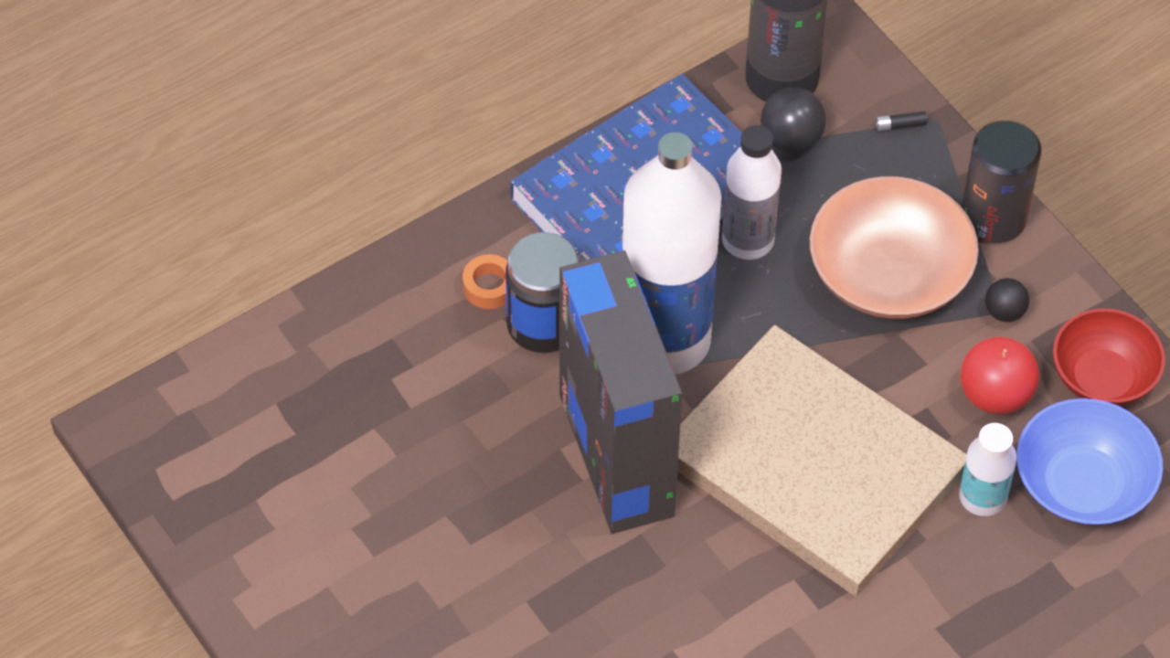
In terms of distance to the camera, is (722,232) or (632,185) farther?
(722,232)

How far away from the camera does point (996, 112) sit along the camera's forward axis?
14.352 feet

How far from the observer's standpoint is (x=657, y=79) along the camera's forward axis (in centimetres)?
440.1

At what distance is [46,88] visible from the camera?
4.386 metres

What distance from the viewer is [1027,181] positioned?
310.7 cm

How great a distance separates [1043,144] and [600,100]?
599 millimetres

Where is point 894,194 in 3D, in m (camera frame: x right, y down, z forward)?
(0.305, -0.133, 3.186)

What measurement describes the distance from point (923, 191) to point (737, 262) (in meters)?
0.197

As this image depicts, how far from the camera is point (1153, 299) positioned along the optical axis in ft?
13.813

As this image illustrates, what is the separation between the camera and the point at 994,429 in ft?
9.671

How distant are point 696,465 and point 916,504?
0.207m

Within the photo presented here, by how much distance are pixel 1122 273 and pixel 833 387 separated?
126.6cm

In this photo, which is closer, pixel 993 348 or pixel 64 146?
pixel 993 348

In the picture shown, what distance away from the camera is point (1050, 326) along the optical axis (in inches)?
123.42

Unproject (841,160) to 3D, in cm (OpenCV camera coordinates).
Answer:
(25.7, -16.9, 324.1)

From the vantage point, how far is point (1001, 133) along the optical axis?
3109 mm

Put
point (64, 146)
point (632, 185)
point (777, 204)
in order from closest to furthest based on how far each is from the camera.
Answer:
1. point (632, 185)
2. point (777, 204)
3. point (64, 146)
